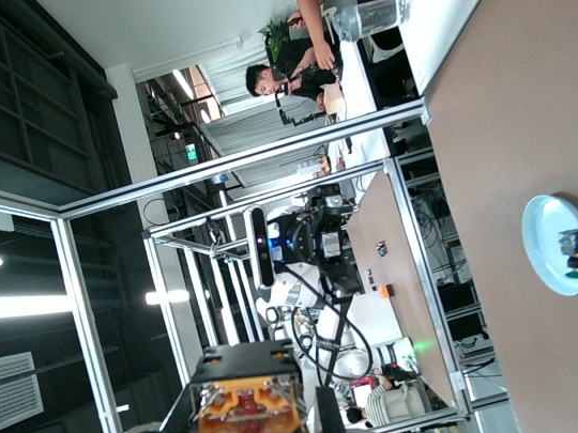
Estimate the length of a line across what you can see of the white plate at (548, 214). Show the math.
True span: about 17.8 cm
Edge pixels: (543, 195), (576, 293)
Apparent span = sqrt((576 - 543)^2 + (293 - 195)^2) = 103 px
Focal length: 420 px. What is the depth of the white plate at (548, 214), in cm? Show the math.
Depth = focal length * true span / apparent span = 420 * 17.8 / 103 = 72.6 cm
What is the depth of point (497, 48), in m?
0.77
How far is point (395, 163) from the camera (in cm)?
187.1
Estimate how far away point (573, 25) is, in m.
0.57
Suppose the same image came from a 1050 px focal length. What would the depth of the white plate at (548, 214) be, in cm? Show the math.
Depth = focal length * true span / apparent span = 1050 * 17.8 / 103 = 181.5 cm
